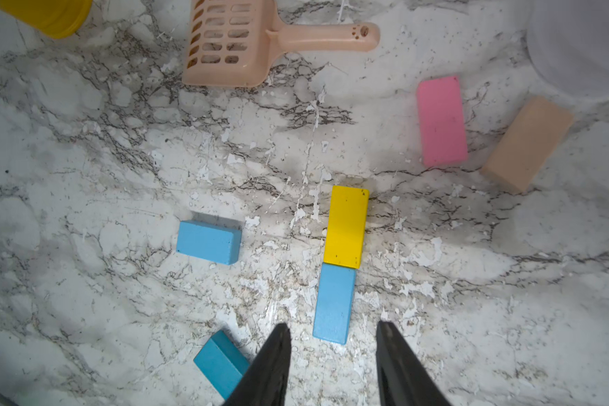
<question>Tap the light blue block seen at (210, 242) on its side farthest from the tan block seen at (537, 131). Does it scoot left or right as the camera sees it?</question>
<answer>right</answer>
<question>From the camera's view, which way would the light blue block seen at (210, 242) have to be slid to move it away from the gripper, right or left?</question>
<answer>left</answer>
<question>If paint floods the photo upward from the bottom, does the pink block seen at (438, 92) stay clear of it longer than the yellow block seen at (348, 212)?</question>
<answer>yes</answer>
